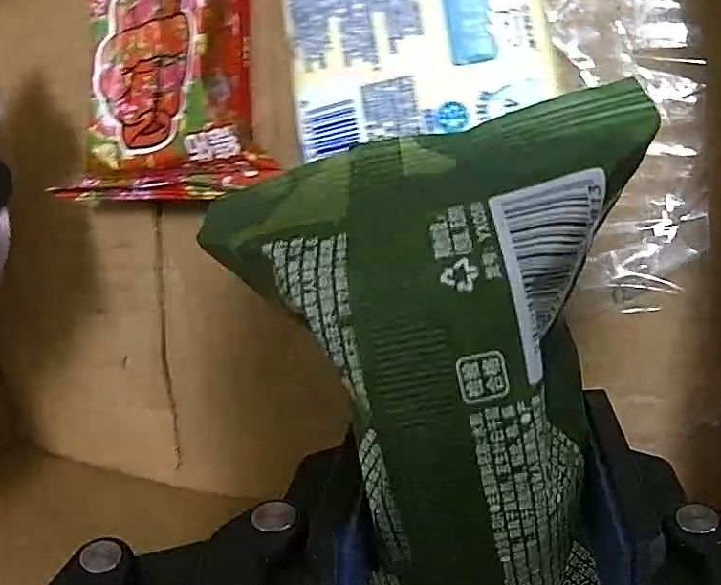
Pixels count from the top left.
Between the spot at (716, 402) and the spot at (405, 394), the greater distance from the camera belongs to the spot at (716, 402).
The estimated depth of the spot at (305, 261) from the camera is 0.08 m.
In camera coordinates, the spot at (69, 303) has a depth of 0.23 m.
